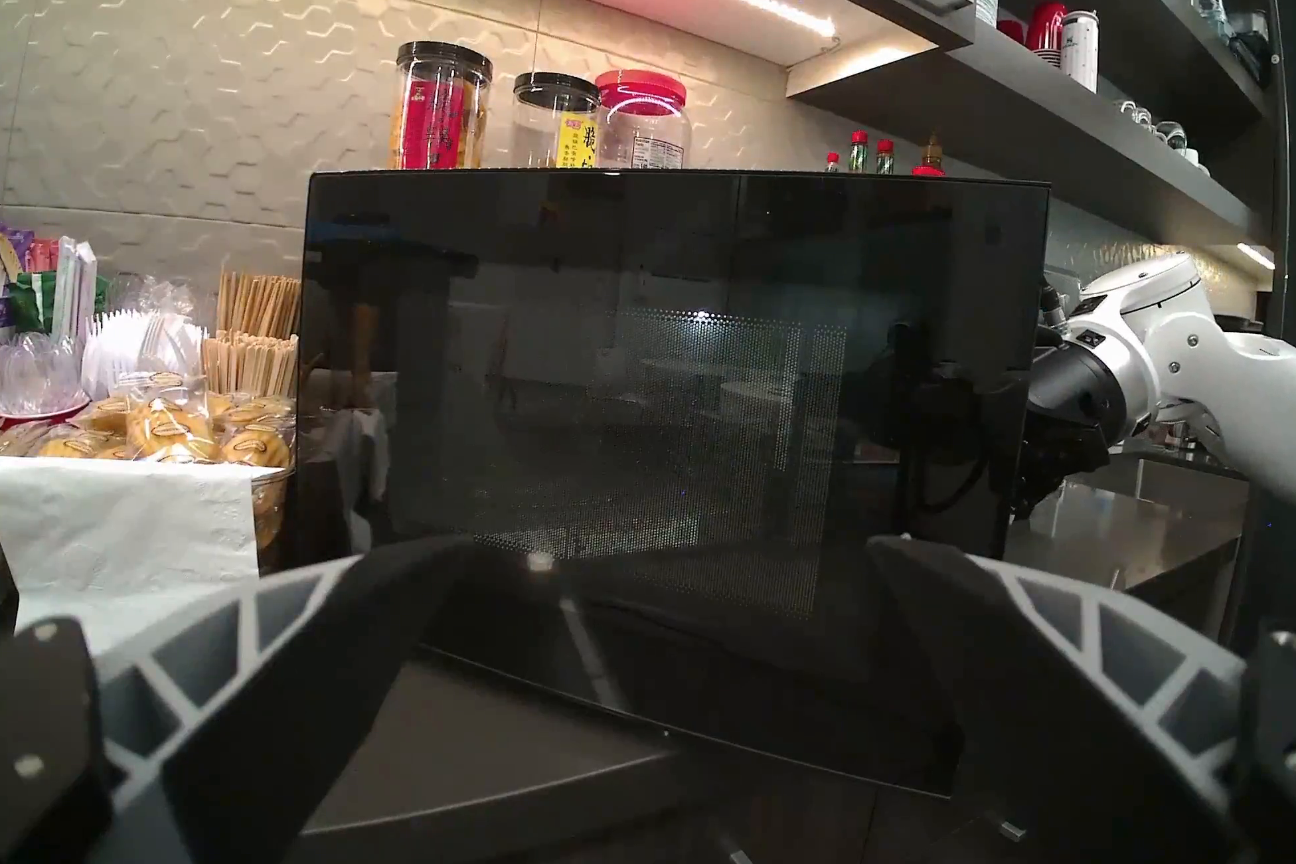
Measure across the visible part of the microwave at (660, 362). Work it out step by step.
Real size ≈ 29.7 cm
Edge pixels: (624, 715), (681, 171)
Size in the image = √((681 - 624)² + (715 - 171)²) = 547 px
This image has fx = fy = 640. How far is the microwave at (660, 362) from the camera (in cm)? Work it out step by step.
Depth = focal length · real size / size in the image = 640 · 29.7 / 547 = 34.7 cm
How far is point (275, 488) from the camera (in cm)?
42.2
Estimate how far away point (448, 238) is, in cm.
37.7
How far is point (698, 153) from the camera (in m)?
0.99
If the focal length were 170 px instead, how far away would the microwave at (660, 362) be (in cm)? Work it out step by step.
Depth = focal length · real size / size in the image = 170 · 29.7 / 547 = 9.2 cm
